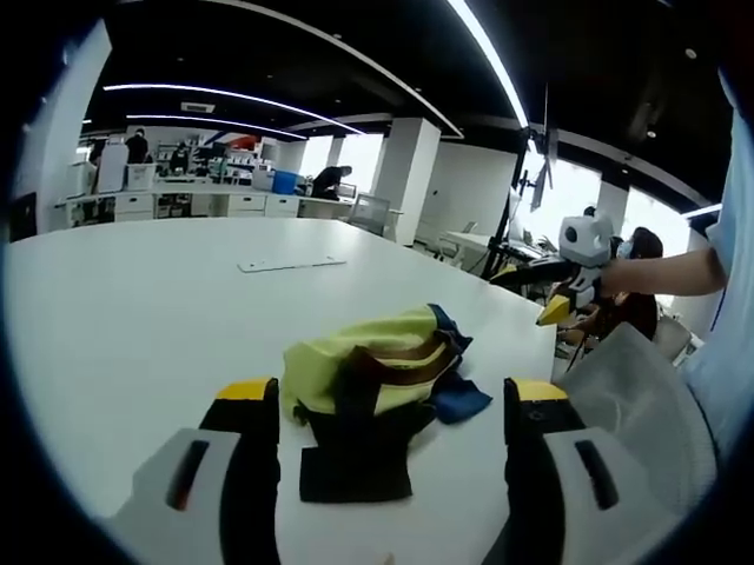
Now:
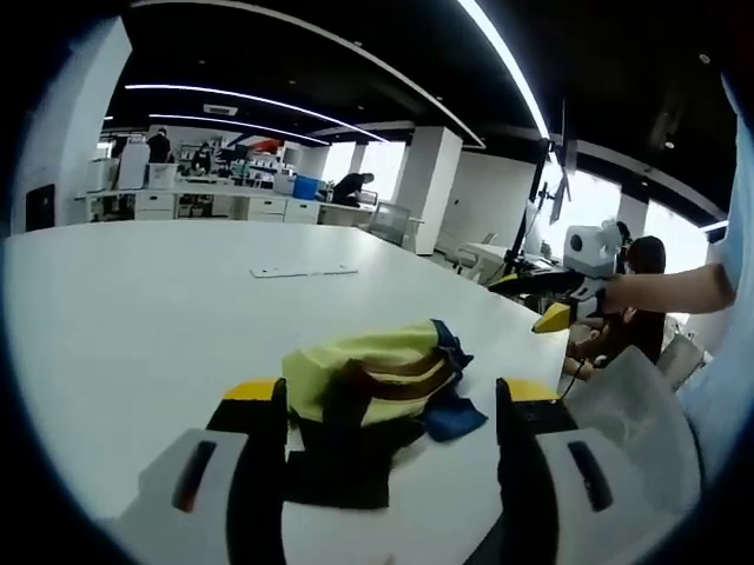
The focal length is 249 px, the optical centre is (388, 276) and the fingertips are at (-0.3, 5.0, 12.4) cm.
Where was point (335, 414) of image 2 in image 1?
[346, 404]
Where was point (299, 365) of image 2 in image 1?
[305, 356]
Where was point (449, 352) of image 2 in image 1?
[450, 335]
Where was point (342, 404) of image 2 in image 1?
[352, 393]
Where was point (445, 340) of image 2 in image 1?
[444, 324]
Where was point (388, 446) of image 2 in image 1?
[403, 434]
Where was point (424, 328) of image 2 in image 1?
[423, 313]
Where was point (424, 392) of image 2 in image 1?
[430, 376]
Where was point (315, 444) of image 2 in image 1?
[327, 438]
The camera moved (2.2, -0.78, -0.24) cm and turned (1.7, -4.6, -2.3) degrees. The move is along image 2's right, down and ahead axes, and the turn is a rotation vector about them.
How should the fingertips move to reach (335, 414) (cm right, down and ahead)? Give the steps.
In image 1: (346, 404)
Lens distortion: too large to triangulate
Depth ≈ 19.2 cm
Right of the camera ≈ -4.7 cm
Down from the camera ≈ 12.2 cm
From the fingertips = (right, down, depth) - fingertips = (-4.7, 12.2, 19.2) - (-0.3, 5.0, 12.4) = (-4.4, 7.2, 6.8) cm
Between the fingers? no
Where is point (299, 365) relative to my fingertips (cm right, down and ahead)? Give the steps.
In image 1: (305, 356)
Lens distortion: small
With the camera's turn undone = (305, 356) rotated by (-1.7, 4.6, 2.3) degrees = (323, 359)
Parallax in x = 323 - 299 = 24 px
Pixels from centre = 323 - 388 = -65 px
Depth = (focal length × move right - pixels from centre × move ahead) / parallax = (249 × 2.2 - (-65) × (-0.24)) / 24 = (547.8 - 15.6) / 24 = 532.2 / 24 = 22.2 cm
Right of the camera ≈ -8.7 cm
Down from the camera ≈ 8.7 cm
From the fingertips = (right, down, depth) - fingertips = (-8.7, 8.7, 22.2) - (-0.3, 5.0, 12.4) = (-8.4, 3.7, 9.8) cm
Between the fingers? no
